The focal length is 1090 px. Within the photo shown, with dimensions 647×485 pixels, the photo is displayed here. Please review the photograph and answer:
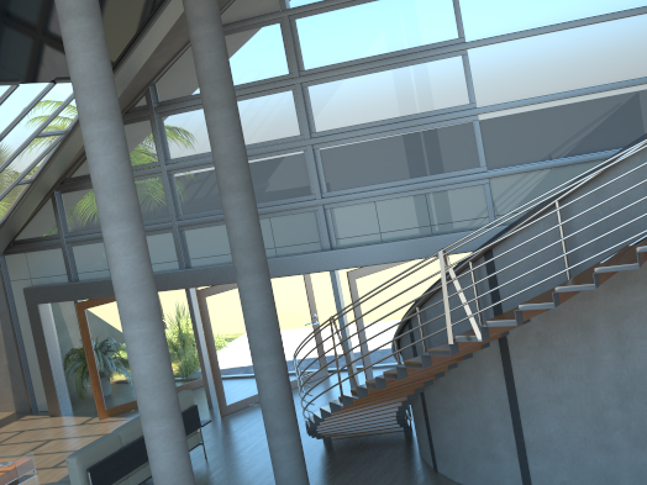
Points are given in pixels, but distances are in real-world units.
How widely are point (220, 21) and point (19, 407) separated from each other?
1057 centimetres

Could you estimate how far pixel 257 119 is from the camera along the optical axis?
16150 millimetres

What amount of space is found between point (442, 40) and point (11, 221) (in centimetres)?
775

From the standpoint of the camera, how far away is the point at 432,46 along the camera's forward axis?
1500 centimetres

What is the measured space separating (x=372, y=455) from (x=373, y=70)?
213 inches

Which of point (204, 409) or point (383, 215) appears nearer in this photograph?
point (383, 215)

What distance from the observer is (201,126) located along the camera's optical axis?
16.6 m

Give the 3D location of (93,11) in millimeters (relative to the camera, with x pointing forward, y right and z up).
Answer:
(9736, -2042, 2047)

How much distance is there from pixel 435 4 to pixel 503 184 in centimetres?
262

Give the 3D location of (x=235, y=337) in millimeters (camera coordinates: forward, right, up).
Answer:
(16898, -1363, -1469)

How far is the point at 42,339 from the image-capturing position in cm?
1870

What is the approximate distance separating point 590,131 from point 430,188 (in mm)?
2307

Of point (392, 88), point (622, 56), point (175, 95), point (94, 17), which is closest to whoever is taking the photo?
point (94, 17)

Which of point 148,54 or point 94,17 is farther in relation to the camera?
point 148,54

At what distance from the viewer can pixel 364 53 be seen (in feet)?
50.4

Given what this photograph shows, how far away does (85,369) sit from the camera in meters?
19.5

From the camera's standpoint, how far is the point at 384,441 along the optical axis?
1377cm

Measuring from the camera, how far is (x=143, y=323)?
993 centimetres

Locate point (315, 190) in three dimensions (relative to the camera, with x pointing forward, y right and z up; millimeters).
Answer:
(15904, -117, 752)

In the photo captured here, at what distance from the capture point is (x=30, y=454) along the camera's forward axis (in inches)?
595

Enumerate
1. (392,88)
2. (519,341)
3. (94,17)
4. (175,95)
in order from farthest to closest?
1. (175,95)
2. (392,88)
3. (519,341)
4. (94,17)

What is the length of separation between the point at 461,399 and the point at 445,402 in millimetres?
363

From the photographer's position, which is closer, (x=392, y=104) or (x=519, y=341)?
(x=519, y=341)
